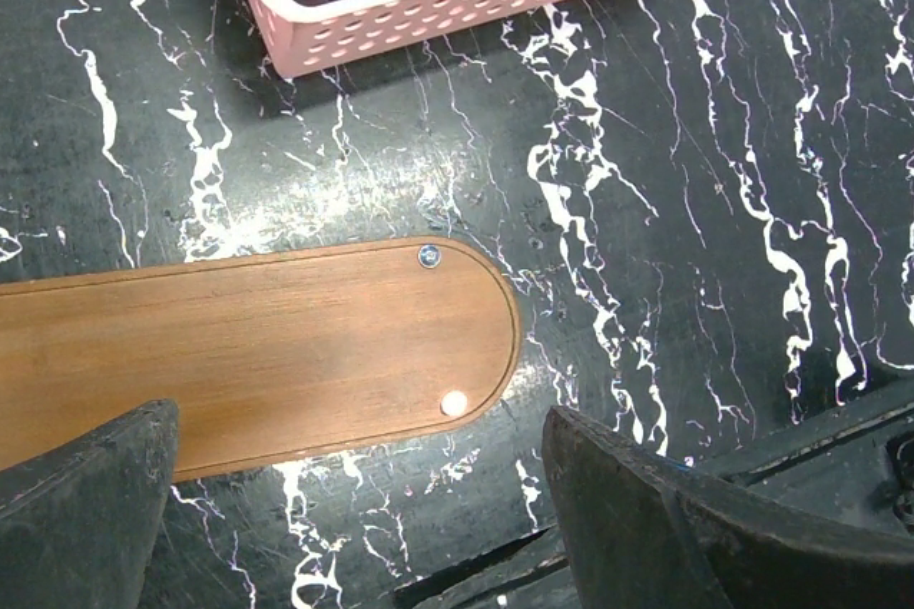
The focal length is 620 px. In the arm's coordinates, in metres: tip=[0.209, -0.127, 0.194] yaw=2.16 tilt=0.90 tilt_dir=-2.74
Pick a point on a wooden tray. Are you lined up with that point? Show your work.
Wooden tray: pixel (308, 346)
Going straight down, the gripper lands at: (285, 381)
Offset right in the picture ~ 0.011 m
Offset up in the picture ~ 0.018 m
Picture right, in the arm's axes = (cos(yaw), sin(yaw)) = (cos(2.16), sin(2.16)) = (-0.556, 0.831)
Picture up, in the arm's axes = (-sin(yaw), cos(yaw)) = (-0.831, -0.556)
Move = offset right * picture right + offset up * picture up = 0.011 * (-0.556, 0.831) + 0.018 * (-0.831, -0.556) = (-0.021, -0.001) m
Goal = tip + move = (0.209, -0.127) + (-0.021, -0.001) = (0.188, -0.128) m
Distance to move = sqrt((-0.021)**2 + (-0.001)**2) = 0.021 m
Lined up (within 0.02 m)? 0.021 >= 0.02, so no
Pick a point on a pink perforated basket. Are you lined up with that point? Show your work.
Pink perforated basket: pixel (341, 30)
Going straight down, the gripper lands at: (285, 381)
Offset right in the picture ~ 0.020 m
Offset up in the picture ~ 0.158 m
Picture right, in the arm's axes = (cos(yaw), sin(yaw)) = (cos(2.16), sin(2.16)) = (-0.556, 0.831)
Picture up, in the arm's axes = (-sin(yaw), cos(yaw)) = (-0.831, -0.556)
Move = offset right * picture right + offset up * picture up = 0.020 * (-0.556, 0.831) + 0.158 * (-0.831, -0.556) = (-0.142, -0.071) m
Goal = tip + move = (0.209, -0.127) + (-0.142, -0.071) = (0.067, -0.198) m
Distance to move = sqrt((-0.142)**2 + (-0.071)**2) = 0.159 m
Lined up (within 0.02 m)? 0.159 >= 0.02, so no
